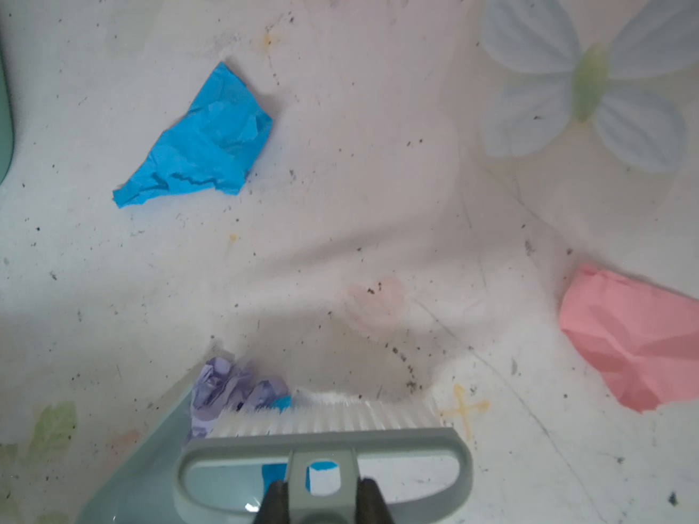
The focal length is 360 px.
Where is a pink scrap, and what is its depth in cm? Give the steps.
Position in the image: (669, 339)
Opposite edges: (658, 405), (692, 298)
Apparent span = sqrt((692 - 658)^2 + (405 - 298)^2) = 112 px
Physical span: about 4.7 cm
Depth = focal length * physical span / apparent span = 360 * 4.7 / 112 = 15.1 cm
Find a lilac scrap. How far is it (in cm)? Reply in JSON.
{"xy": [222, 392], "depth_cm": 20.1}
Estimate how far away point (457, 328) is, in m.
0.180
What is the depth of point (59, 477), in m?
0.236
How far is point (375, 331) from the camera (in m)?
0.188
